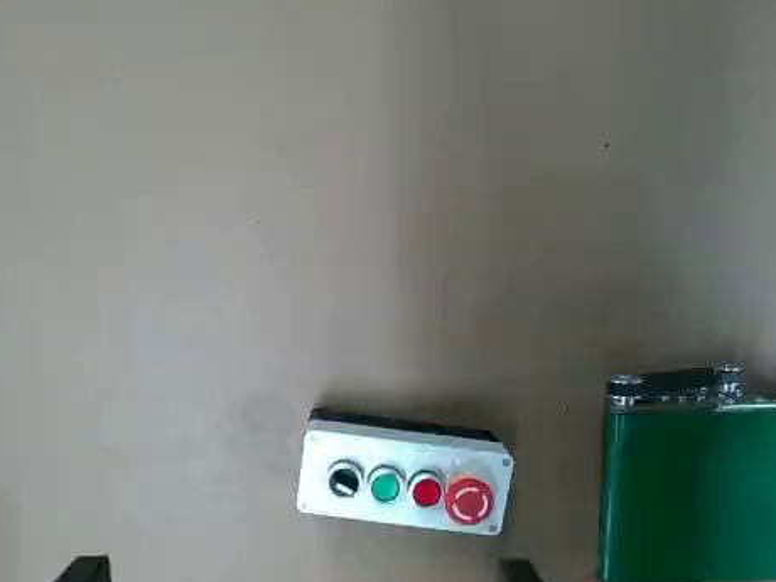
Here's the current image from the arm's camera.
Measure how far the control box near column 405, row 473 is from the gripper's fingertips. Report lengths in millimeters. Roughly 378 mm
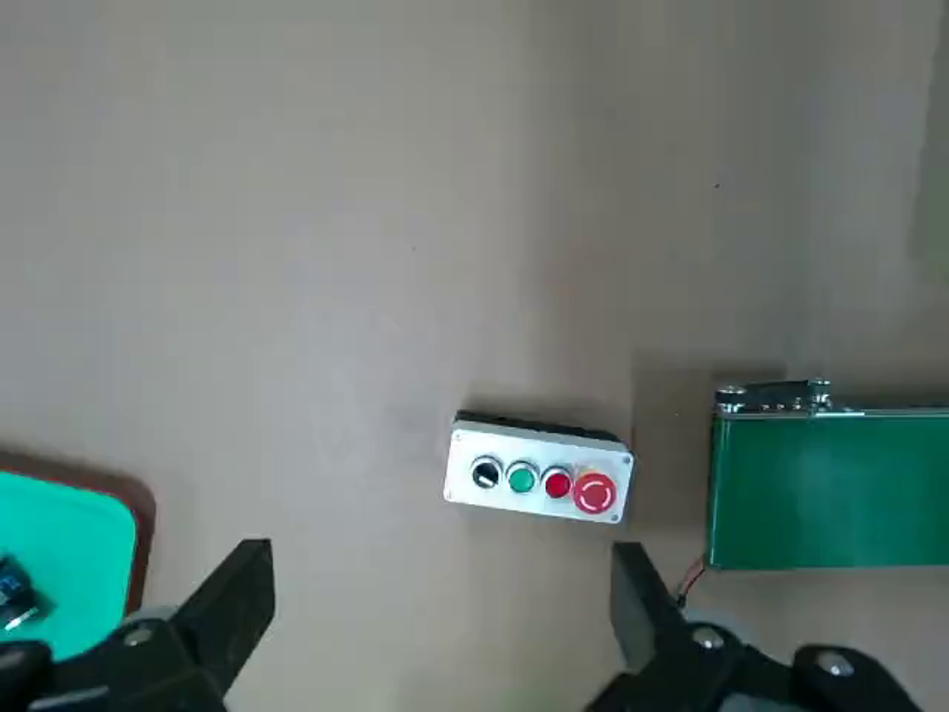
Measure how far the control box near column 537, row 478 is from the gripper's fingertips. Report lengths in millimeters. Roughly 382 mm
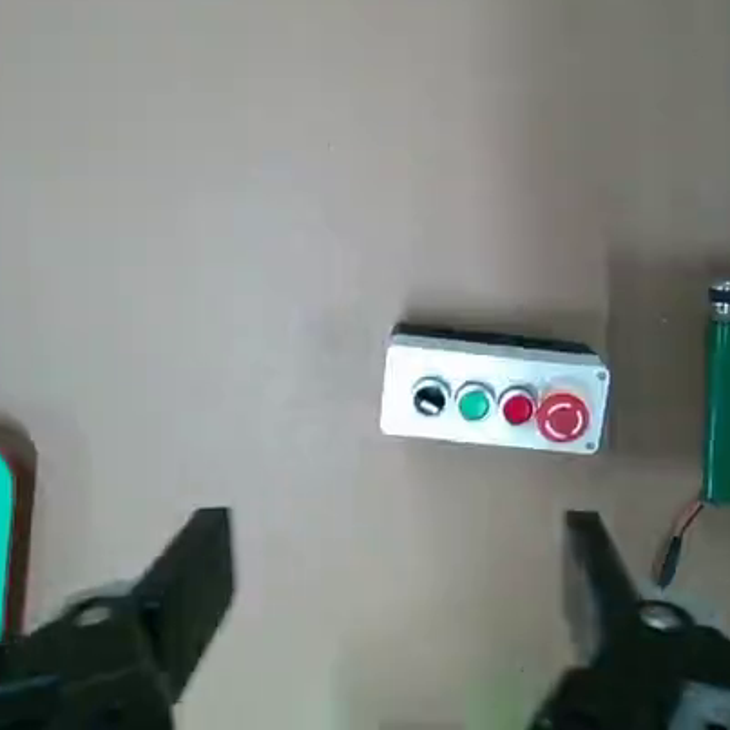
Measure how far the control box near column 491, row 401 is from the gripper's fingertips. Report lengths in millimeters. Roughly 374 mm
